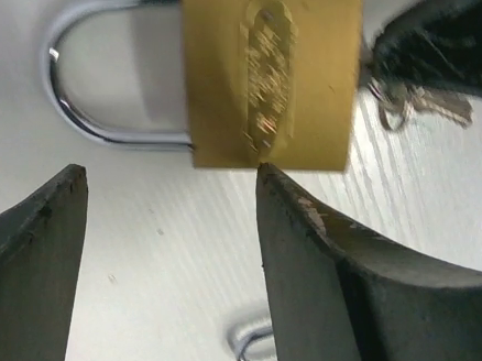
In which lateral direction, left or right, does the large brass padlock at pixel (271, 12) sit relative to the gripper?
Right

How far away does the large brass padlock at pixel (271, 12) sit from the point where this was shot?
13 cm

